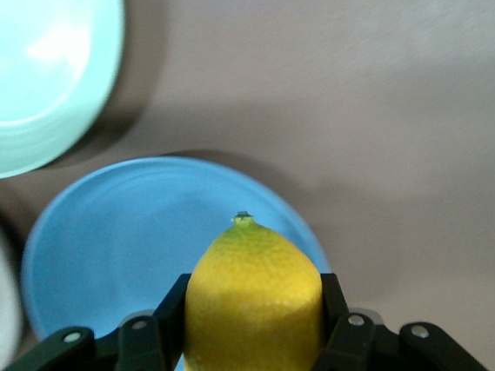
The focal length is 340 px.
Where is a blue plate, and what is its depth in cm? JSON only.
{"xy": [105, 241], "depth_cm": 23.4}
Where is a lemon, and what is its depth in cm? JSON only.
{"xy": [253, 294], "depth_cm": 12.0}
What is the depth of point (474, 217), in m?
0.225
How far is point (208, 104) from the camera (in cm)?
21.3
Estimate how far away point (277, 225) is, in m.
0.229
